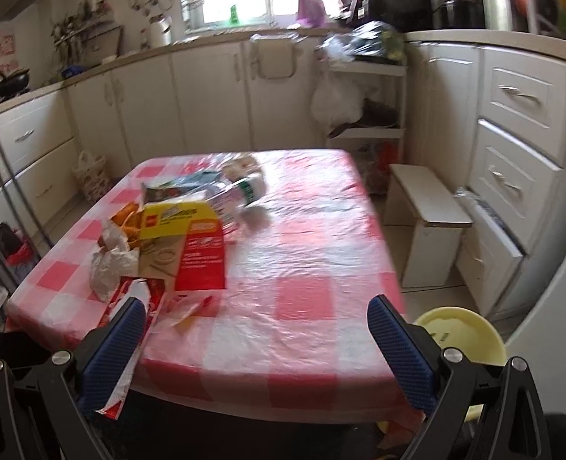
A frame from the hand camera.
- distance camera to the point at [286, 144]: 131.7 centimetres
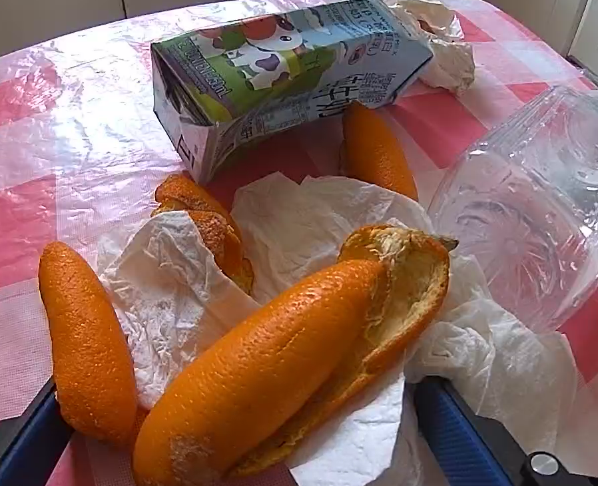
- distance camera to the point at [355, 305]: 9.8 centimetres
